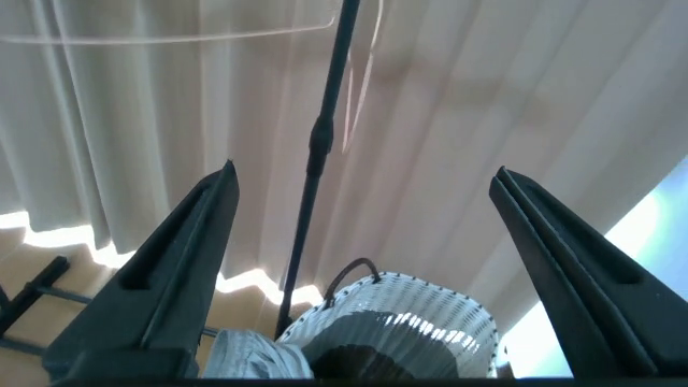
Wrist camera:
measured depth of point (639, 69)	27.2 inches
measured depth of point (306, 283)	45.3 inches
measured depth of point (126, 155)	34.9 inches
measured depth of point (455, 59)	27.5 inches
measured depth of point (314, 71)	28.9 inches
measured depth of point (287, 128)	32.5 inches
